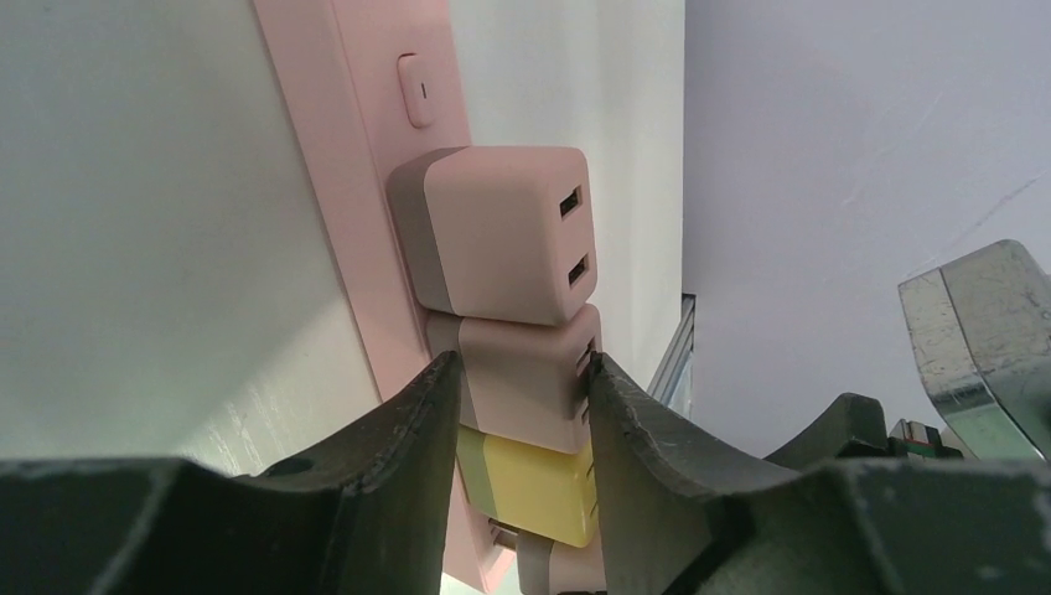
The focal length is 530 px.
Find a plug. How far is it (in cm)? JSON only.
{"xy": [491, 203], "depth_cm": 12.1}
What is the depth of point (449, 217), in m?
0.13
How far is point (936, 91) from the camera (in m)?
0.48
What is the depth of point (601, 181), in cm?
34.7
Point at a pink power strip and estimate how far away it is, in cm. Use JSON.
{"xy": [362, 93], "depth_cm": 12.4}
